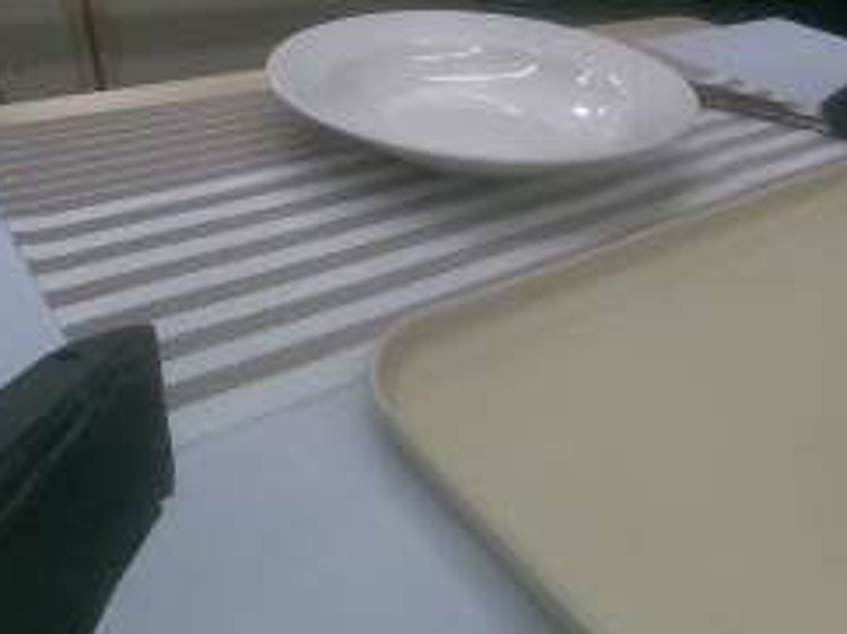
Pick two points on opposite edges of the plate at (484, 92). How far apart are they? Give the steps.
Real span: about 20.1 cm
Edge pixels: (278, 92), (691, 92)
Span in pixels = 691 - 278 = 413 px
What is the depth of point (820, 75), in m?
0.540
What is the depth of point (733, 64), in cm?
54.5
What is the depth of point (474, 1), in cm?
177.9
